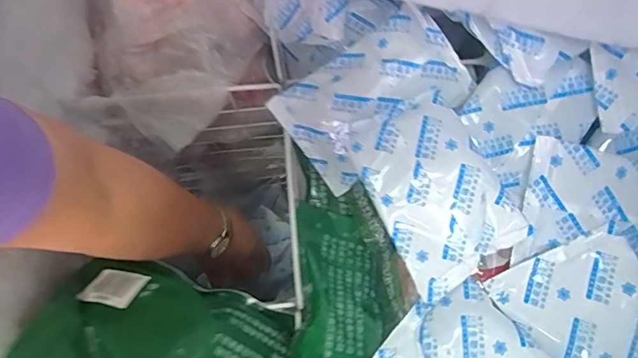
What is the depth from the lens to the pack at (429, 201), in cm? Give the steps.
Edges: (380, 118), (477, 266)
True size parallel to the image plane ≈ 13.5 cm
Size in pixels = √((477 - 380)² + (266 - 118)²) = 177 px
Focal length ≈ 470 px
Distance = focal length × true size / size in pixels = 470 × 13.5 / 177 = 35.8 cm
